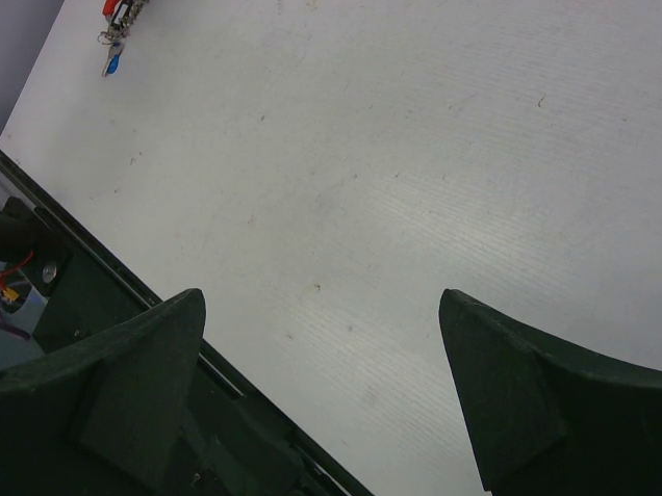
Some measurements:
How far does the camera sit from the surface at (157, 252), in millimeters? 455 mm
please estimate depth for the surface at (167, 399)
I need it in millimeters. 114 mm
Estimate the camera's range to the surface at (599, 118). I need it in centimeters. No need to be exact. 28 cm
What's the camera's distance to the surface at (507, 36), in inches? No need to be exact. 13 in
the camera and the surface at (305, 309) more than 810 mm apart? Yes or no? no
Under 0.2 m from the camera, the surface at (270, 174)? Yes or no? no
